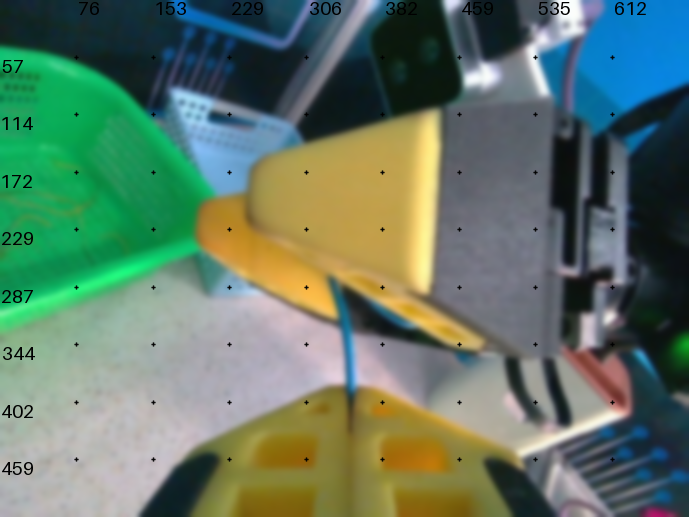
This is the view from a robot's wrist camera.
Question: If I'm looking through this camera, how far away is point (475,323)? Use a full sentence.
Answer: Relative to the camera, point (475,323) sits at a depth of 0.077m.

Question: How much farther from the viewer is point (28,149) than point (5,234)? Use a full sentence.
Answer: Relative to the camera, point (28,149) is deeper than point (5,234) by 0.074m.

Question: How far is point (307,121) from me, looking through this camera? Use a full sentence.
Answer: Looking through the camera, point (307,121) is about 0.852m away.

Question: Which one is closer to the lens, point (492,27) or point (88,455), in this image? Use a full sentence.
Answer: Out of point (492,27) and point (88,455), closest to the camera is point (492,27).

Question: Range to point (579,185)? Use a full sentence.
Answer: The z-distance from the camera to point (579,185) is 0.102m.

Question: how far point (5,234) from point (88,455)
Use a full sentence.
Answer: In the real scene, point (5,234) and point (88,455) are separated by 0.210m, point to point.

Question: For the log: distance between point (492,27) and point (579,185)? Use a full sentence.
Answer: The vector from point (492,27) to point (579,185) has a length of 0.065m.

